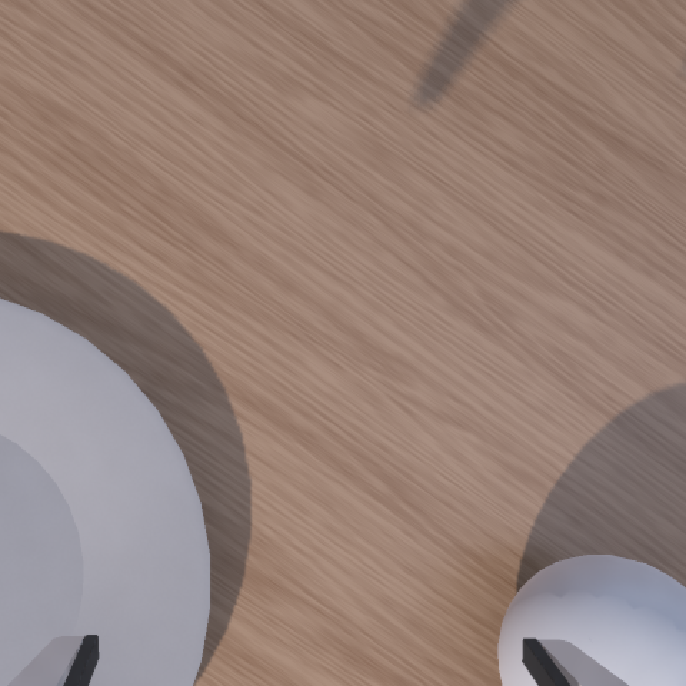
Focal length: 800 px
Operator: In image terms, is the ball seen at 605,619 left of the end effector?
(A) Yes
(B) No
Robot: B
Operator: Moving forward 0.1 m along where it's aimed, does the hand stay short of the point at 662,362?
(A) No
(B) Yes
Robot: B
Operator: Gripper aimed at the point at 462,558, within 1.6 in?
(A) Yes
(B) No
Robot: B
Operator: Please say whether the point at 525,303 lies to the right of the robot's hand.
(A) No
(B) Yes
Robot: B
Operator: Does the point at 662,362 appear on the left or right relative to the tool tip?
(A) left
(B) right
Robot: B
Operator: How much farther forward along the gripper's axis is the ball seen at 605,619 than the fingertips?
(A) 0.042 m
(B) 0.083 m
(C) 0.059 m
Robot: B
